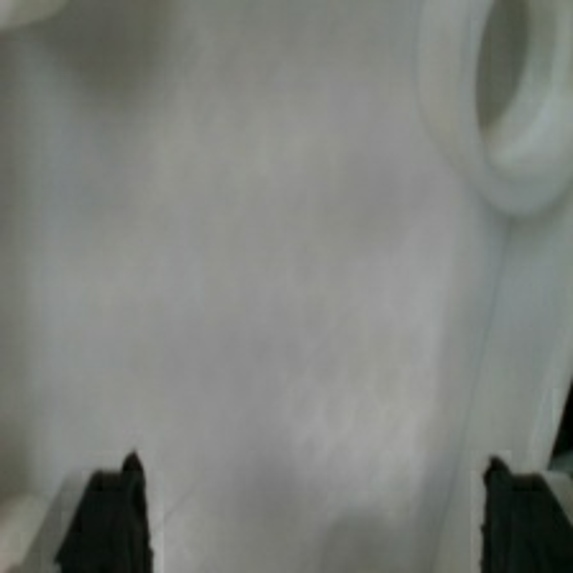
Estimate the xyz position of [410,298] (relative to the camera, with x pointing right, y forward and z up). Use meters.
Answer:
(0.037, 0.126, -0.003)

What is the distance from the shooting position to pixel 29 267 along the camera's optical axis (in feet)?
0.381

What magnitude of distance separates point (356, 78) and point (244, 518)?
0.089 meters

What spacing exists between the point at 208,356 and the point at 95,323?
0.110ft

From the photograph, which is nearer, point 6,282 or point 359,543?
point 6,282

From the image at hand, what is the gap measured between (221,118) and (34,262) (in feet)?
0.193

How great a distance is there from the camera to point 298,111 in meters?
0.113

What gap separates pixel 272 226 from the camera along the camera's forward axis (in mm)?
119

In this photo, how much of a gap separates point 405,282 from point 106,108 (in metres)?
0.091

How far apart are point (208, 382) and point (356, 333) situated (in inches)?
1.88

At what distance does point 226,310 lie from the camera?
12.3 cm

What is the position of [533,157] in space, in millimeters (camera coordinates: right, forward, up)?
(61, 102, 18)

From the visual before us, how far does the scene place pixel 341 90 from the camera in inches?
4.42

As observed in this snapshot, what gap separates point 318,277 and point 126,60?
0.063m

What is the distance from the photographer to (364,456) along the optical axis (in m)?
0.137

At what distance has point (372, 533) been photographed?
143mm

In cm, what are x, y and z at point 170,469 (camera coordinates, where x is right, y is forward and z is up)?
(-4.0, 13.3, -3.5)

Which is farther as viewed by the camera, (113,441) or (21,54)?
(113,441)

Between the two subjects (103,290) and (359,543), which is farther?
(359,543)

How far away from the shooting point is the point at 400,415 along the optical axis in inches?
5.29

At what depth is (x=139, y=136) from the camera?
11.1 centimetres
